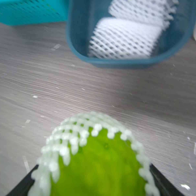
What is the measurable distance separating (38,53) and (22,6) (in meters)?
0.091

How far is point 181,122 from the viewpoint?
6.93 inches

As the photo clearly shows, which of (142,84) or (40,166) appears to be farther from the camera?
(142,84)

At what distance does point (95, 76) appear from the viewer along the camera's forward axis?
0.221 m

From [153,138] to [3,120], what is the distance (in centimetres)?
35.7

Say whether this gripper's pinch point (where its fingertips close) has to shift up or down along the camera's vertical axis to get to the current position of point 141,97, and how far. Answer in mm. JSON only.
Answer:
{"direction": "up", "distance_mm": 52}

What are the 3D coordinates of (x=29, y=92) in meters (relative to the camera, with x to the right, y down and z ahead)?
(-0.170, -0.013, 0.265)

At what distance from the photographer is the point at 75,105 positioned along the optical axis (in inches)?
8.96

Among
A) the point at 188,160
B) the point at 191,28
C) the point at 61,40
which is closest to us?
the point at 191,28

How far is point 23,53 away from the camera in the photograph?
27.8 cm

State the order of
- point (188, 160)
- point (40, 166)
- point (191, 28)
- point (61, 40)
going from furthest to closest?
1. point (61, 40)
2. point (188, 160)
3. point (191, 28)
4. point (40, 166)

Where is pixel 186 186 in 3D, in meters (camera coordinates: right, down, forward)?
(0.134, 0.125, 0.169)

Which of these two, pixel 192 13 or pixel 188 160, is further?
pixel 188 160

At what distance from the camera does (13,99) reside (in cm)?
27.7

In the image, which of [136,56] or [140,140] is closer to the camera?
[136,56]

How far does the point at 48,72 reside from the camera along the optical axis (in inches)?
9.95

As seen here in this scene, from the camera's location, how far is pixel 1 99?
28.9 centimetres

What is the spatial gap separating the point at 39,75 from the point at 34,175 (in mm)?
240

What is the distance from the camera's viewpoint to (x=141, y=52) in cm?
15.5

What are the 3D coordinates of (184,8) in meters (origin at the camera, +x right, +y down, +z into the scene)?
(0.110, -0.107, 0.144)

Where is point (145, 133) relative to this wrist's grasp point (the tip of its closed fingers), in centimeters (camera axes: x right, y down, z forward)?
(8.3, 0.6, 9.4)

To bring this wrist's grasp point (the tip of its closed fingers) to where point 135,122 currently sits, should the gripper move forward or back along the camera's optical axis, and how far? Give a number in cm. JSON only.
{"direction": "forward", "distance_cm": 9.9}

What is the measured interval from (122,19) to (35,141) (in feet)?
0.961

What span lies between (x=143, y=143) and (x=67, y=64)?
208 millimetres

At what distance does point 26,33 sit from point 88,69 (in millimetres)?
199

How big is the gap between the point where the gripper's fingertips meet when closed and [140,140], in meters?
0.122

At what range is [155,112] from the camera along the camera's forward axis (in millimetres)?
187
